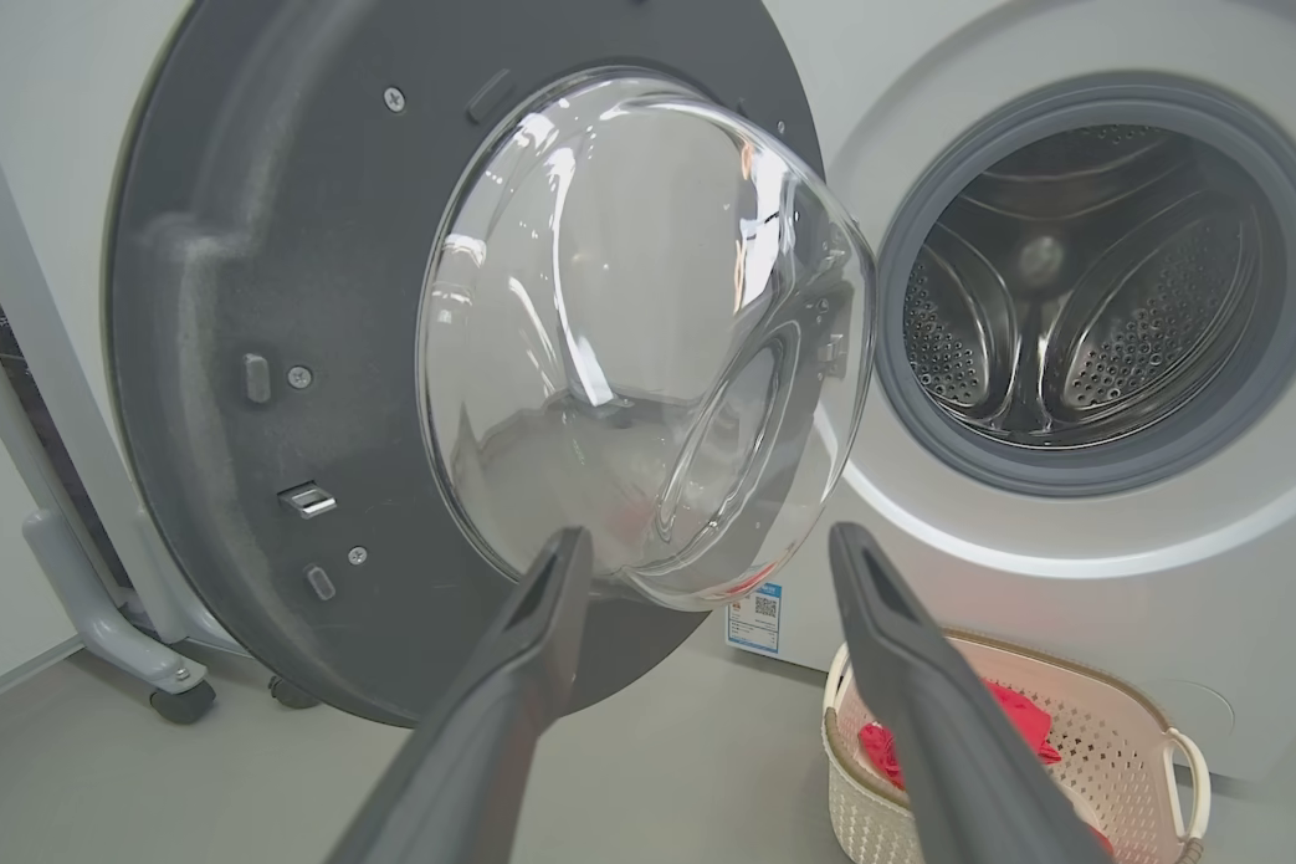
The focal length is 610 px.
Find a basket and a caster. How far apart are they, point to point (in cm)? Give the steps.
Basket: at (1116, 741), depth ≈ 54.0 cm
Caster: at (183, 706), depth ≈ 67.3 cm
Difference in the image plane ≈ 97.3 cm
Depth difference = 67.3 - 54.0 = 13.3 cm
Total distance = √(difference in the image plane² + depth difference²) = √(97.3² + 13.3²) = 98.2 cm
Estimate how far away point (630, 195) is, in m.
0.260
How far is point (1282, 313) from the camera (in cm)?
42.2
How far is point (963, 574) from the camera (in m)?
0.585
